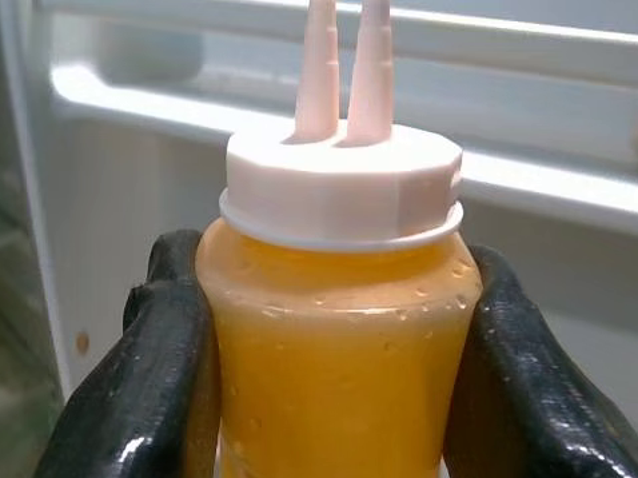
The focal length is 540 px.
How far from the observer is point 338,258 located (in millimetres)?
66

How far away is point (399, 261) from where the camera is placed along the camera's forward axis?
2.68 inches

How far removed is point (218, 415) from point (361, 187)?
0.039m

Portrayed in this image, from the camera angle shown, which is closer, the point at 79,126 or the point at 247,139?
the point at 247,139

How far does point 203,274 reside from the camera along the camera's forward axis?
7.5 centimetres

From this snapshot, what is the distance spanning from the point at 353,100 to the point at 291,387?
38mm

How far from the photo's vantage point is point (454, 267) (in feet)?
0.240

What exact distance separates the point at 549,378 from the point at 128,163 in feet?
0.881

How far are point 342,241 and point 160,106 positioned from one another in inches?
7.61

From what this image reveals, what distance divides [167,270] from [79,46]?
206 mm

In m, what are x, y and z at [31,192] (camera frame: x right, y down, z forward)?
(-0.145, -0.023, 0.261)

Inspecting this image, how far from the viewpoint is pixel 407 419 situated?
7.2 centimetres

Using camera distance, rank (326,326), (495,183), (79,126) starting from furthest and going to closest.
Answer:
(79,126), (495,183), (326,326)

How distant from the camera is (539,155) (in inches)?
7.75

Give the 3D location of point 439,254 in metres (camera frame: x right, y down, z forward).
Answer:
(0.016, 0.002, 0.072)

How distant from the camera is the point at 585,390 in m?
0.062

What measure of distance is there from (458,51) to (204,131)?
0.352ft

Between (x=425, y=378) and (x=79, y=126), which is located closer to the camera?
(x=425, y=378)

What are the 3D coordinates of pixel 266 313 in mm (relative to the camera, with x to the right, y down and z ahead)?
(-7, 9, 66)

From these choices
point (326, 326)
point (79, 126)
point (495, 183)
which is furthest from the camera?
point (79, 126)

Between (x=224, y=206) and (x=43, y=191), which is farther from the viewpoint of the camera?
(x=43, y=191)

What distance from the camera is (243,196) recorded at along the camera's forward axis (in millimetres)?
69

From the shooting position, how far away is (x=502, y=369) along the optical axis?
0.064 meters
